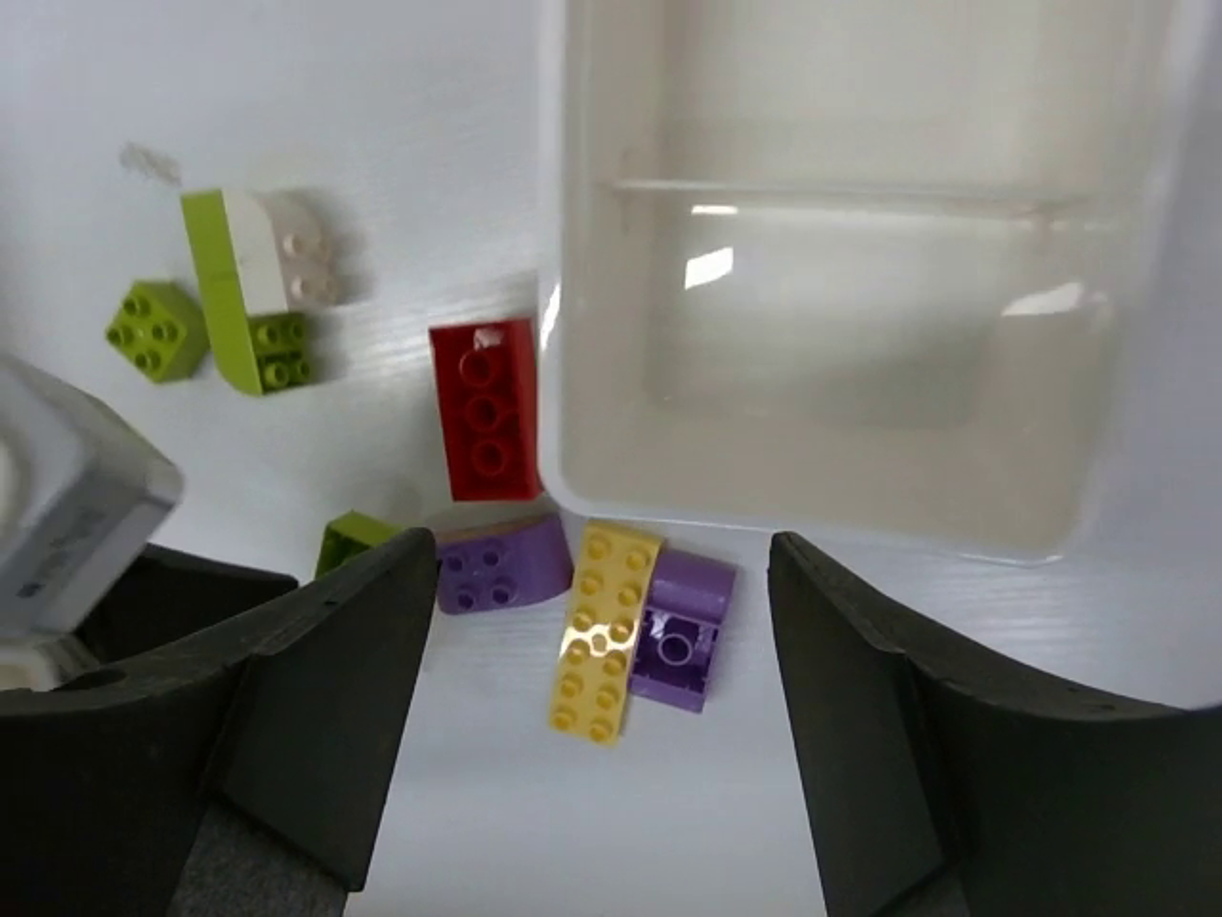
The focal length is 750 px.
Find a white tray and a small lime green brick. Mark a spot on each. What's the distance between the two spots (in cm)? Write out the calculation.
White tray: at (860, 224), depth ≈ 26.0 cm
Small lime green brick: at (159, 333), depth ≈ 31.3 cm
Offset across the image ≈ 28.0 cm
Depth offset = 31.3 − 26.0 = 5.3 cm
Straight-line distance = √(offset across the image² + depth offset²) = √(28.0² + 5.3²) = 28.5 cm
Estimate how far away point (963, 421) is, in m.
0.27
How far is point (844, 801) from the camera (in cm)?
9.7
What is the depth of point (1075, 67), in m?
0.21
